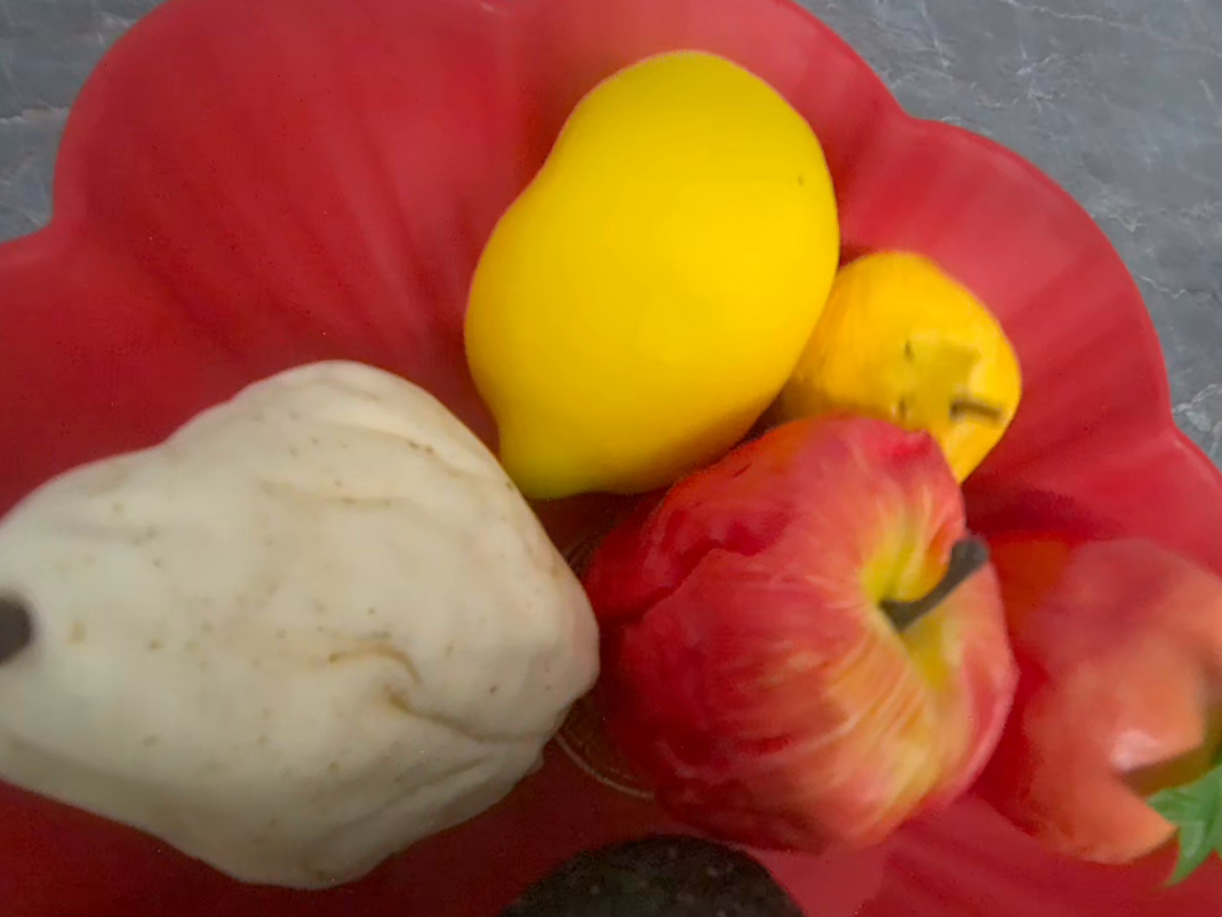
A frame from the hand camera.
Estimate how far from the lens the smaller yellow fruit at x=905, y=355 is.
Roughly 15 cm
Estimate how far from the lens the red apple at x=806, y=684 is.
Roughly 11 cm
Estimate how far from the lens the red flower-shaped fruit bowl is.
Roughly 13 cm
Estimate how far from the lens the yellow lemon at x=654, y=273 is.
Roughly 12 cm
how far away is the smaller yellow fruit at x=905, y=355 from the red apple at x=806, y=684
Roughly 7 cm
